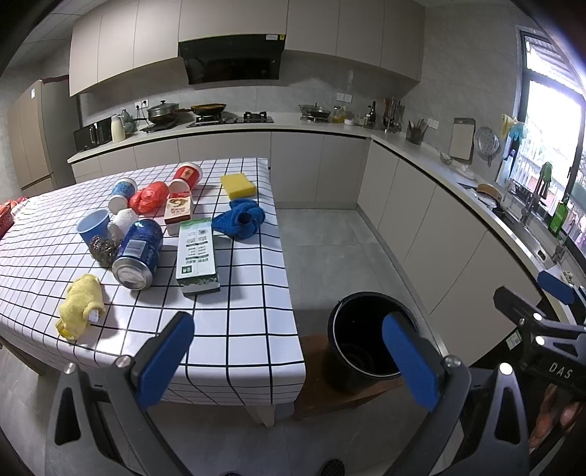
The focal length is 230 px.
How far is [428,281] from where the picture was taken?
1.16 metres

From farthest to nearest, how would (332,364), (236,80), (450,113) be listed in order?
(236,80)
(450,113)
(332,364)

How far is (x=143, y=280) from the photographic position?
0.821 ft

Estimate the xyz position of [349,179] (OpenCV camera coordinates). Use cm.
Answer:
(58.3, -63.7, 191.6)

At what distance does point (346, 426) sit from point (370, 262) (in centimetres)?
116.0

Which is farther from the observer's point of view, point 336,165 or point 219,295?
point 336,165

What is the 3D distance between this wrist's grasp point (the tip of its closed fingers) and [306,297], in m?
1.23

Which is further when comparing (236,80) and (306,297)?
(236,80)

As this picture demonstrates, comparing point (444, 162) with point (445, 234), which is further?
point (444, 162)

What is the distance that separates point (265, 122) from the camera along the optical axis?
62.72 inches

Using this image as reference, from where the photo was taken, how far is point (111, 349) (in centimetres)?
19.1

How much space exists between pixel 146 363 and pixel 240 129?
176.8 cm

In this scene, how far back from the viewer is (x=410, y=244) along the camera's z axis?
1.33 metres

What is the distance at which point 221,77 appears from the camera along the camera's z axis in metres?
1.54

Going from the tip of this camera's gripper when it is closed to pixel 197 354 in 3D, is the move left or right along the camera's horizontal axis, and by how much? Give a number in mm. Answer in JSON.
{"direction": "left", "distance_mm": 96}

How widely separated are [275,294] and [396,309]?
1.277ft

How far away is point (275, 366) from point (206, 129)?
1.75 m

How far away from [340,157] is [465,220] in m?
1.20

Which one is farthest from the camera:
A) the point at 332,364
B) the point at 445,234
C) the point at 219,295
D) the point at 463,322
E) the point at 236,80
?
the point at 236,80

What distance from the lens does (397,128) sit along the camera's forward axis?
192.6cm

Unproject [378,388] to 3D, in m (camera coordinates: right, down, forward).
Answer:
(0.285, 0.425, 0.548)

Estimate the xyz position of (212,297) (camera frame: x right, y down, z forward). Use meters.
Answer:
(-0.095, 0.062, 0.273)

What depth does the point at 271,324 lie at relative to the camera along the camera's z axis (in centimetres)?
25.1

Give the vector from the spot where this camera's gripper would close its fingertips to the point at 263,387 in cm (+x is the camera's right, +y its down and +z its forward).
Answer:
(-2.5, 12.0, 8.5)

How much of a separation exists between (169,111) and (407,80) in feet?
7.58

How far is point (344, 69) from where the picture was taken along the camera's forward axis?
160.9 centimetres

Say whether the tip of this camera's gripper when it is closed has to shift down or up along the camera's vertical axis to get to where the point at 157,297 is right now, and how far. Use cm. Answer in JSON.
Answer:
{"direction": "down", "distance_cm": 2.9}
